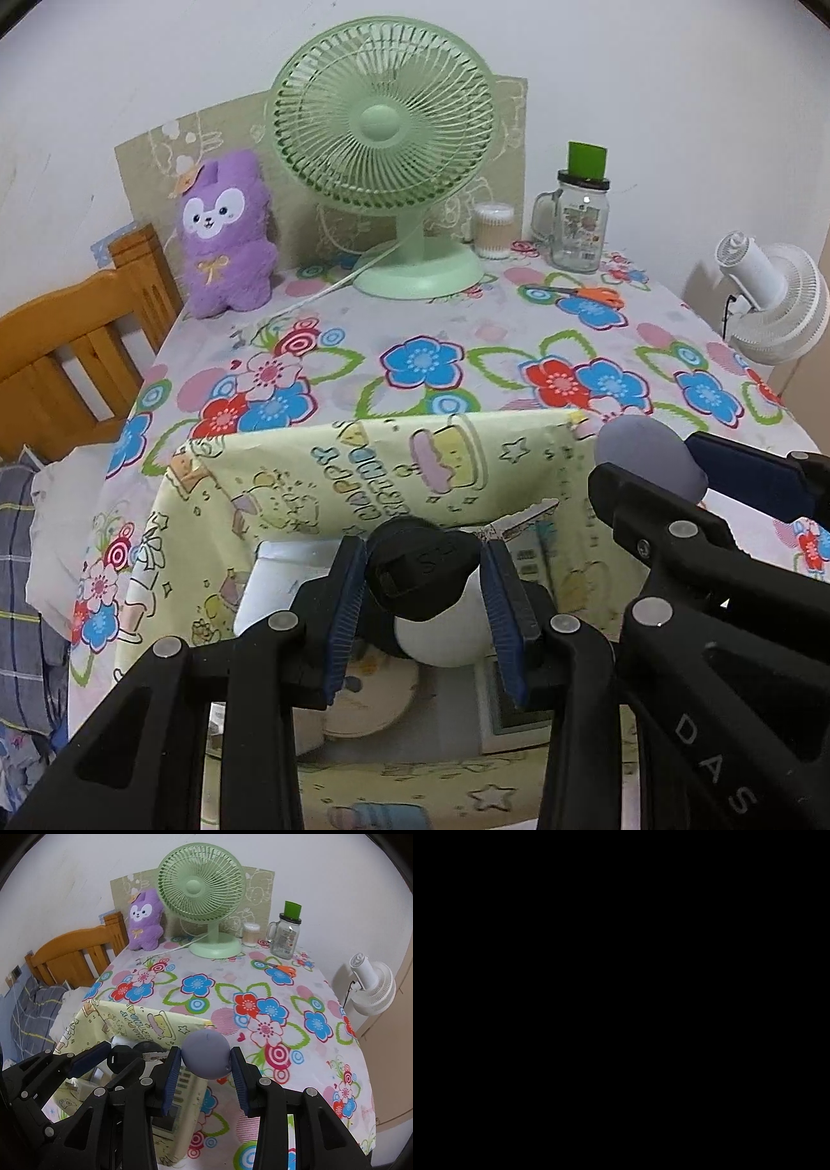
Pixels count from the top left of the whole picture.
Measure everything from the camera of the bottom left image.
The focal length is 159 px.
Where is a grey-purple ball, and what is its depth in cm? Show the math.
Position in the image: (205, 1057)
Edges: (205, 1028), (206, 1079)
Span in pixels = sqrt((206 - 205)^2 + (1079 - 1028)^2) = 51 px
True span: about 4.0 cm
Depth = focal length * true span / span in pixels = 159 * 4.0 / 51 = 12.5 cm
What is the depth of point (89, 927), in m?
0.505
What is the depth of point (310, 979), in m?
0.382
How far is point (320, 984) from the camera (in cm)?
37.1
